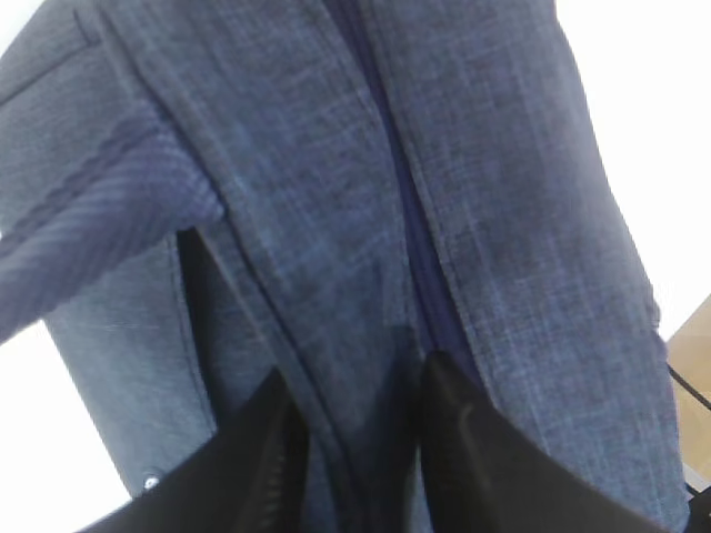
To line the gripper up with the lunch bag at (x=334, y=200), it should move 0.6 cm left and 4.9 cm up.
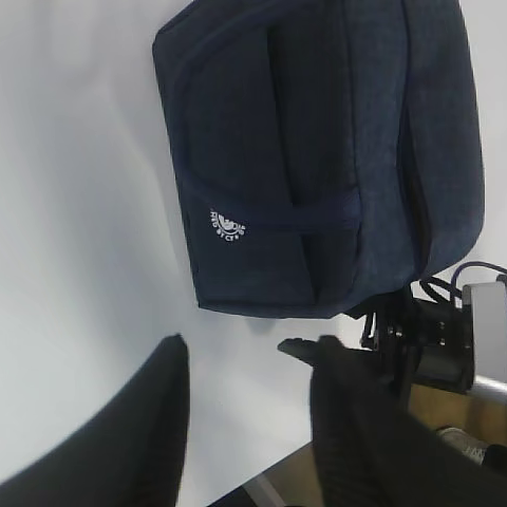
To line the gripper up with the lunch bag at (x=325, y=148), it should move 4.3 cm right and 1.8 cm up.
